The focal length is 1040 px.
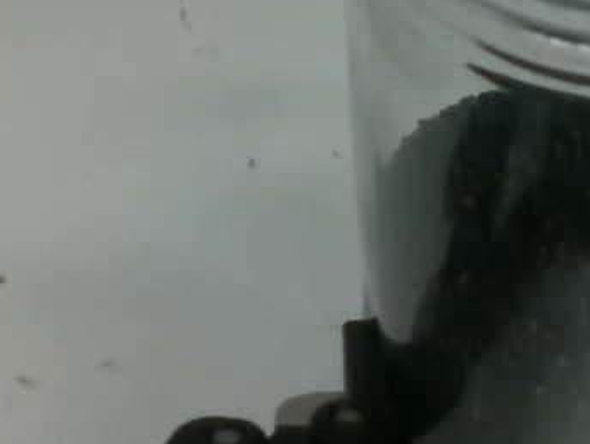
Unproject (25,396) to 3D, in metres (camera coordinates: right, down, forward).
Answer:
(-0.084, 0.054, 0.334)

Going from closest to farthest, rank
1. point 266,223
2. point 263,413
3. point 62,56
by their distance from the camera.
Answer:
point 263,413, point 266,223, point 62,56

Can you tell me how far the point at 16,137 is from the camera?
398 millimetres

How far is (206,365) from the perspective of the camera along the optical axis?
331 millimetres

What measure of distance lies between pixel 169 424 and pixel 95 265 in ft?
0.22

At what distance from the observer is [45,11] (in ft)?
1.43

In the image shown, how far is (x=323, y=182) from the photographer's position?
0.36 metres

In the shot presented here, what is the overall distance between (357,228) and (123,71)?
0.401 feet

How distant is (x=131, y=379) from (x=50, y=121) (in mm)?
118

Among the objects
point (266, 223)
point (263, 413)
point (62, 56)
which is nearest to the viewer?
point (263, 413)

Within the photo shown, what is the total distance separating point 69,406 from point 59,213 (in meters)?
0.08

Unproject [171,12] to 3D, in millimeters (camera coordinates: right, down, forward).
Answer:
(-50, -85, 425)

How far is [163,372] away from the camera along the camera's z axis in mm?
331

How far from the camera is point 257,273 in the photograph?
34.7 cm

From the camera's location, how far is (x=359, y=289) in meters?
0.34

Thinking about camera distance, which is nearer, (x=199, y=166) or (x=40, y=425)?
(x=40, y=425)

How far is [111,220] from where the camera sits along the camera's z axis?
0.37m

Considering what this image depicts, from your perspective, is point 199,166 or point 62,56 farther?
point 62,56

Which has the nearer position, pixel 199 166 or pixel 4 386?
pixel 4 386

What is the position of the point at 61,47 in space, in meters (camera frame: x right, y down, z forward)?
(-0.094, -0.070, 0.423)

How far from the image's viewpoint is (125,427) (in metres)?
0.32

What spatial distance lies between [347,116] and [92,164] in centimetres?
9.5

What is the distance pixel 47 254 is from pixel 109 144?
5.0cm
